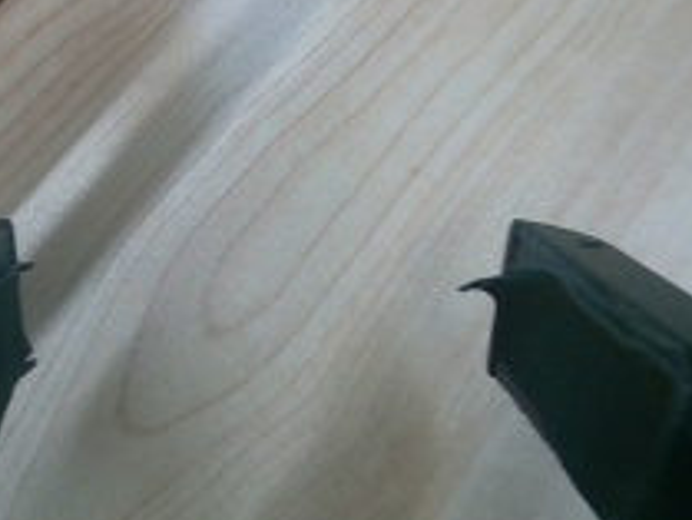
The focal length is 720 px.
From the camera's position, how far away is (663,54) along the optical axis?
0.15 m

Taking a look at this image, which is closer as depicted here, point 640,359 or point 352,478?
point 640,359

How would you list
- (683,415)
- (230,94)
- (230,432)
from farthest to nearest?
1. (230,94)
2. (230,432)
3. (683,415)

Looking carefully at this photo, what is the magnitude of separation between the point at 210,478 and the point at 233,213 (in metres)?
0.05

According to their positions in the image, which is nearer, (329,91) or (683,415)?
(683,415)

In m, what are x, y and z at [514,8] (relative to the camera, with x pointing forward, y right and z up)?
(0.154, 0.033, 0.050)

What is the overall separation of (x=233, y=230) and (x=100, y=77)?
41mm

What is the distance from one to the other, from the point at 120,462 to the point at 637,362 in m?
0.08

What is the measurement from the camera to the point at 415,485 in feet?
0.39

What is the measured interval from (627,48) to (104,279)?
11.1 cm

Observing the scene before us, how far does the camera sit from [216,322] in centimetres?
12.3

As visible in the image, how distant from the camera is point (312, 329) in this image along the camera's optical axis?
4.94 inches

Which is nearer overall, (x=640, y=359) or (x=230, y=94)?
(x=640, y=359)

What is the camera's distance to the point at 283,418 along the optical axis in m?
0.12

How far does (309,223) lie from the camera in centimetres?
13.2

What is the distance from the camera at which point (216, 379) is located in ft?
0.39

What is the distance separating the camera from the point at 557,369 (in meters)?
0.09

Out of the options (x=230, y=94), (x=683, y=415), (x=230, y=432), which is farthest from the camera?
(x=230, y=94)

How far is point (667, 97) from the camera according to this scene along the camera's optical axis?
152mm

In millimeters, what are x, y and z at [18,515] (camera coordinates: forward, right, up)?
(107, -53, -41)

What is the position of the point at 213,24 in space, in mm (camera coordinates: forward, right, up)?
(142, -27, 47)

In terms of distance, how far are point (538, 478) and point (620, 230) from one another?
0.05 m
